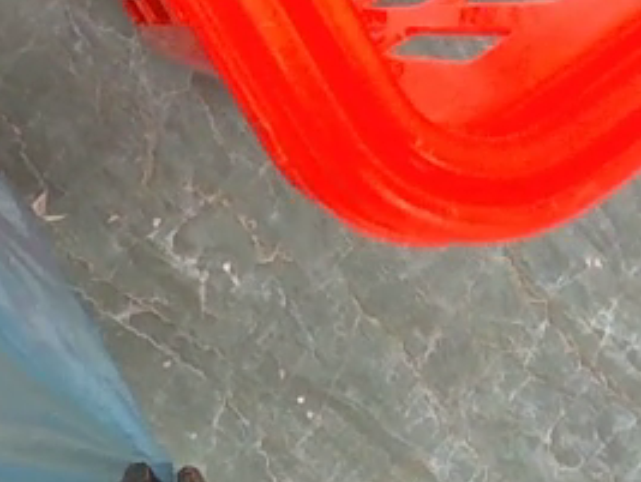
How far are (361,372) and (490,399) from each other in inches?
2.30

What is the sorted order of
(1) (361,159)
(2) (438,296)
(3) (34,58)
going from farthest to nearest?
(2) (438,296) > (3) (34,58) > (1) (361,159)

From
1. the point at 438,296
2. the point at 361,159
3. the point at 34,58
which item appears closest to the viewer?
the point at 361,159

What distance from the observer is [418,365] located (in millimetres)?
383

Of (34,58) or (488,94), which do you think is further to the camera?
(34,58)

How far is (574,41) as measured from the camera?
0.424ft

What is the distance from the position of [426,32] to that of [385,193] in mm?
80

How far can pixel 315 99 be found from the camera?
107mm

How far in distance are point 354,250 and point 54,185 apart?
0.116 meters

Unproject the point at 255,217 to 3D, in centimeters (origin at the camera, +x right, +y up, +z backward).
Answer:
(-2.5, 0.8, -35.6)

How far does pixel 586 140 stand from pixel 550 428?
12.20 inches

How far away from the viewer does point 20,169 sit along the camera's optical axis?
0.327 meters

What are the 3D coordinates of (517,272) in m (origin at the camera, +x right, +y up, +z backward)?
(0.077, -0.014, -0.392)

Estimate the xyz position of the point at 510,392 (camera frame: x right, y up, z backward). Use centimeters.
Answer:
(7.7, -6.3, -39.8)

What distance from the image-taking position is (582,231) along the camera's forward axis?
0.400 meters

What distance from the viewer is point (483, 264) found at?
388 millimetres

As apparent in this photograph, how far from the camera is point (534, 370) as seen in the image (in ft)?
1.312

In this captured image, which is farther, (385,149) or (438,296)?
(438,296)

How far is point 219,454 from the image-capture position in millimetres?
360

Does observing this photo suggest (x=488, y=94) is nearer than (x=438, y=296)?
Yes

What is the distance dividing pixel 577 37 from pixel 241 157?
23.0 centimetres

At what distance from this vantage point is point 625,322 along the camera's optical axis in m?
0.411

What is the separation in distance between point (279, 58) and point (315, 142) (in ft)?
0.034
